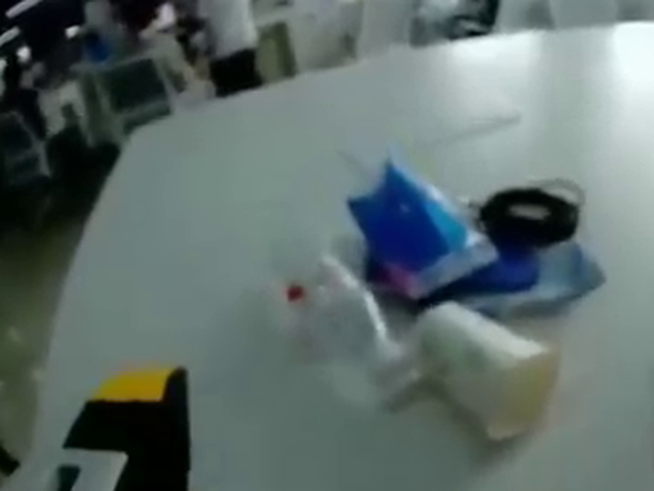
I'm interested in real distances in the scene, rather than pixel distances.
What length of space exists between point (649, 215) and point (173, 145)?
841 millimetres

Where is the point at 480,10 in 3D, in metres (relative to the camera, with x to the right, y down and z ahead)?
(0.962, -1.566, 2.205)

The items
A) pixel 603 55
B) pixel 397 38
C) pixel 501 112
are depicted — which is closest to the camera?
pixel 501 112

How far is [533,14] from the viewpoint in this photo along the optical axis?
1.73 metres

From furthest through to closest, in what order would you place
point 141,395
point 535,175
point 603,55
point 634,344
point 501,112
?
point 603,55 → point 501,112 → point 535,175 → point 634,344 → point 141,395

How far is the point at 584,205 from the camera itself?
375 millimetres

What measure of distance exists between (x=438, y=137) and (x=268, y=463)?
19.63 inches

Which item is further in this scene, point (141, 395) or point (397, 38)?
point (397, 38)

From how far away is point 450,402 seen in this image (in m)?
0.26

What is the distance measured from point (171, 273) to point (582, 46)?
119.9 centimetres

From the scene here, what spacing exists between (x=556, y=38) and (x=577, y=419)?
1.23m

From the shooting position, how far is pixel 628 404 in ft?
0.67

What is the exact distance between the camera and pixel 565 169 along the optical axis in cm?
43.7

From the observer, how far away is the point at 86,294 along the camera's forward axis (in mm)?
450

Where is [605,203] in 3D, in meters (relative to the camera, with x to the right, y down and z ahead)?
(0.306, -0.041, 0.368)

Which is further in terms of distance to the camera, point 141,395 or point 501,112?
point 501,112

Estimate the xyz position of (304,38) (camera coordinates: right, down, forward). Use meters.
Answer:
(-0.236, -1.564, 2.818)

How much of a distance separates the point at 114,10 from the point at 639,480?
3445 millimetres

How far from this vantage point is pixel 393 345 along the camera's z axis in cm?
26.3

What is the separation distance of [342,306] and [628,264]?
263 mm

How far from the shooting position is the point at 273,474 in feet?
0.80

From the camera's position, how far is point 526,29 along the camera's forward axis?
1790 mm

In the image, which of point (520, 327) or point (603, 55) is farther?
point (603, 55)
